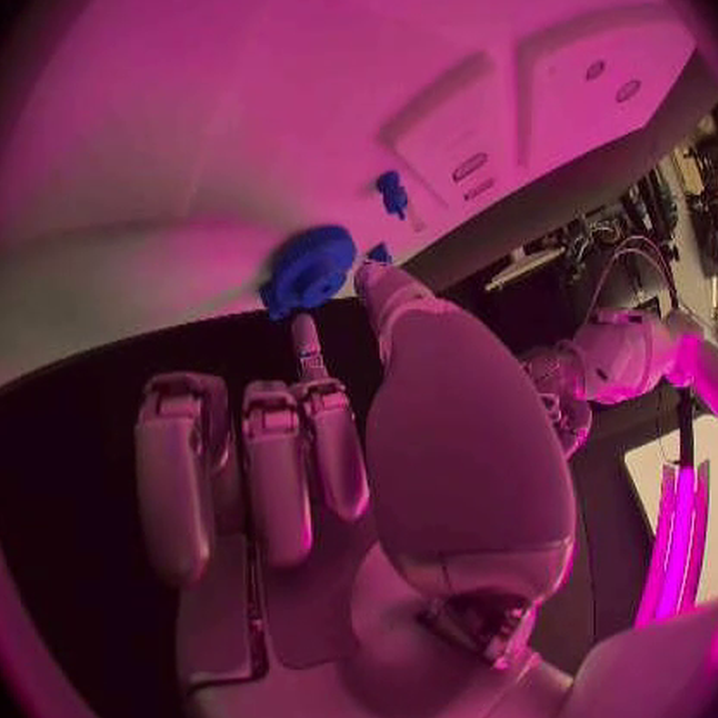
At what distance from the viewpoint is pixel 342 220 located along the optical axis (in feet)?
0.454

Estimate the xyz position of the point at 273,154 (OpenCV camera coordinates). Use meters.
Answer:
(-0.034, -0.062, 0.073)

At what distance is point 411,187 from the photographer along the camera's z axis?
0.423ft

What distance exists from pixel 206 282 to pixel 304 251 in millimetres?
65

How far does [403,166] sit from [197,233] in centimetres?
10.8

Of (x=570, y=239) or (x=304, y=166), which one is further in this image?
(x=570, y=239)

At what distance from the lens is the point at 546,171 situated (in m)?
0.145

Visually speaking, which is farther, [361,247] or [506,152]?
[361,247]

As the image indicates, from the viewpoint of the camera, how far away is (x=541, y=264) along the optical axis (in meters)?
1.173

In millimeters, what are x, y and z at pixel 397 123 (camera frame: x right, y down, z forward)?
(15, -81, 79)

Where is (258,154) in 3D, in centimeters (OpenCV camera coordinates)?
(-3.8, -6.0, 6.9)

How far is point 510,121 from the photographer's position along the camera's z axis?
81 millimetres

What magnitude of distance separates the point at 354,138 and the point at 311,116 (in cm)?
2.4

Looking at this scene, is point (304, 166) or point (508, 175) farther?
point (508, 175)

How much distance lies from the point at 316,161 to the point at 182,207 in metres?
0.058

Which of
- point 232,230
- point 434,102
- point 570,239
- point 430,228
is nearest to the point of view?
point 434,102

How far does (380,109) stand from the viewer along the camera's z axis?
71mm

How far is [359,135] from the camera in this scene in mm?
81

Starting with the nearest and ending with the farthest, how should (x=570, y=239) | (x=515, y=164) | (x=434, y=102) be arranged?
(x=434, y=102) → (x=515, y=164) → (x=570, y=239)

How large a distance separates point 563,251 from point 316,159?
5.789 feet

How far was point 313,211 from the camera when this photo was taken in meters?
0.118

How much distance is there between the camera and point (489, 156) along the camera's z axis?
4.18 inches

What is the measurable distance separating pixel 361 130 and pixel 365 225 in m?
0.078
